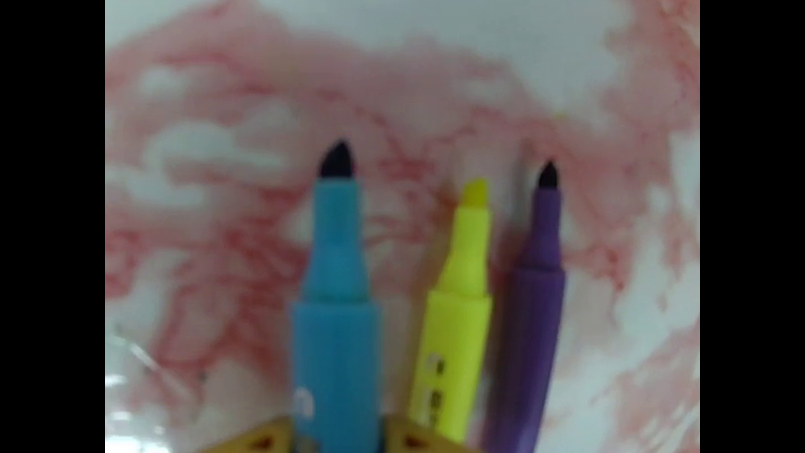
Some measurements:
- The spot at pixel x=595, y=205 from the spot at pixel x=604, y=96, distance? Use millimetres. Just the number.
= 32
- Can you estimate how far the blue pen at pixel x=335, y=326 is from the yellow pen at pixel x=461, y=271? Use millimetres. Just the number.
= 39
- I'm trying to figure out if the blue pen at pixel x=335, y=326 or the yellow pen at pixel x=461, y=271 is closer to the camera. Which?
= blue pen
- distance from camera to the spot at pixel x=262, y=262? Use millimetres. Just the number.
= 97
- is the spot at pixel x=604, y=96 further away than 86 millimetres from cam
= yes
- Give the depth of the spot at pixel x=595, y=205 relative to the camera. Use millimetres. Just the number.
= 126
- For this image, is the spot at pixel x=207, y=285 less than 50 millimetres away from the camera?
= no
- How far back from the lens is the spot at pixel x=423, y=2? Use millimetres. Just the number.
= 103
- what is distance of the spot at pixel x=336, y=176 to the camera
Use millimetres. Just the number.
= 79
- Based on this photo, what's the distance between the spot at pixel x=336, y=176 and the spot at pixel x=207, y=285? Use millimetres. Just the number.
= 40
